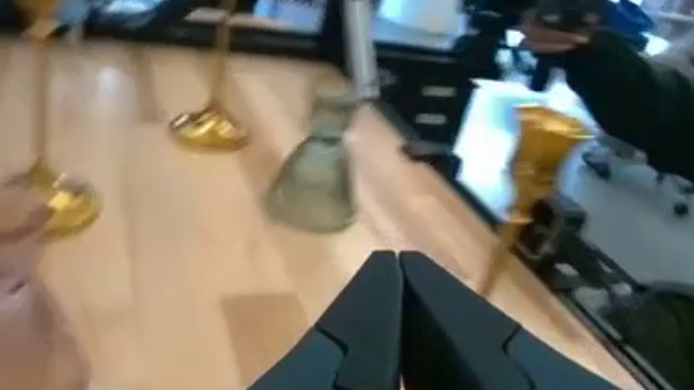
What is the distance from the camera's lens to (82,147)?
18.70 inches

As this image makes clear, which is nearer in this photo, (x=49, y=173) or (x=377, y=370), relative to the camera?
(x=377, y=370)

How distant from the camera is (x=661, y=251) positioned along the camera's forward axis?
8.057 feet

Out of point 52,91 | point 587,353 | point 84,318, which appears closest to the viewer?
point 84,318

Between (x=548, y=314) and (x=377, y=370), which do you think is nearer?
(x=377, y=370)

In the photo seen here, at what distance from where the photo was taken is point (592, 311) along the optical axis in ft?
1.403

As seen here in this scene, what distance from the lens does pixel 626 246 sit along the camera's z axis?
2430 mm

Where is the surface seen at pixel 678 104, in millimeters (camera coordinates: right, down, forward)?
(383, -104, 689)

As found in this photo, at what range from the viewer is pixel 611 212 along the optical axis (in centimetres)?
267.6

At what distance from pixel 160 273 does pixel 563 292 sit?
284 mm

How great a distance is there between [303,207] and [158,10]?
1.362ft

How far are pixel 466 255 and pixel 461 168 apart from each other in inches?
6.07

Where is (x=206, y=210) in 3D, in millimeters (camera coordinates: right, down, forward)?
(-101, 11, 435)

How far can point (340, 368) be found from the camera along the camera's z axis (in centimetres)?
6.5

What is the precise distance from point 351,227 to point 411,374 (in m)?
0.372

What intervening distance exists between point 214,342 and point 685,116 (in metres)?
0.613

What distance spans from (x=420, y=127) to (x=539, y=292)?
0.537 meters

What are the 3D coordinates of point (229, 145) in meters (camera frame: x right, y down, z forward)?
(-0.104, -0.043, 0.528)

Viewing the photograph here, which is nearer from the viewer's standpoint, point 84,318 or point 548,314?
point 84,318

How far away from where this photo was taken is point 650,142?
71.9 cm

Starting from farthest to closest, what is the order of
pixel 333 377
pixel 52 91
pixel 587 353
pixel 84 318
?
pixel 52 91
pixel 587 353
pixel 84 318
pixel 333 377

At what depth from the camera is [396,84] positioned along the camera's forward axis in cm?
88.9

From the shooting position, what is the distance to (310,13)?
0.820 meters
